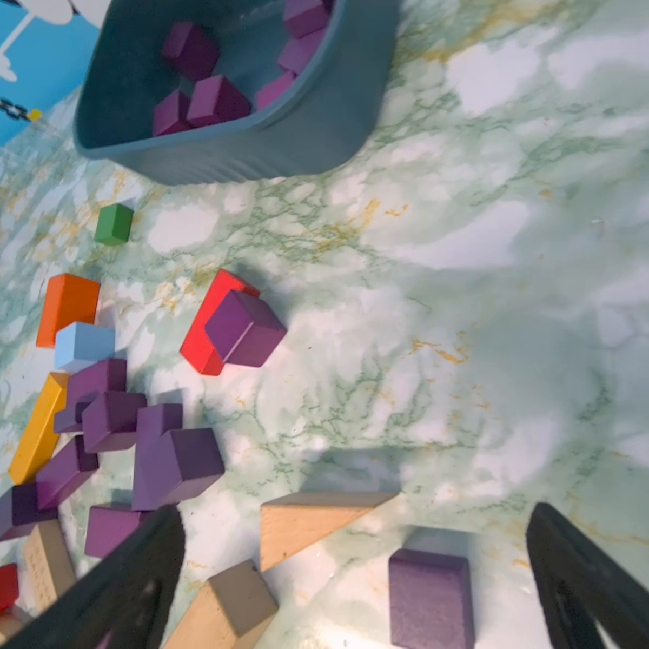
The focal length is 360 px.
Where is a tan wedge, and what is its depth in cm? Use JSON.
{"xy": [312, 523], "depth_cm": 15.4}
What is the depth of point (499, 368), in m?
0.160
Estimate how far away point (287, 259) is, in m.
0.230
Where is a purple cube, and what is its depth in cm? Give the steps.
Pixel: (430, 595)
Edge pixels: (389, 599), (471, 597)
Size in pixels = sqrt((471 - 389)^2 + (599 - 597)^2) = 82 px
Actual size: about 3.2 cm
Distance = focal length * actual size / size in pixels = 360 * 3.2 / 82 = 14.0 cm
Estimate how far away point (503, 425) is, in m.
0.155
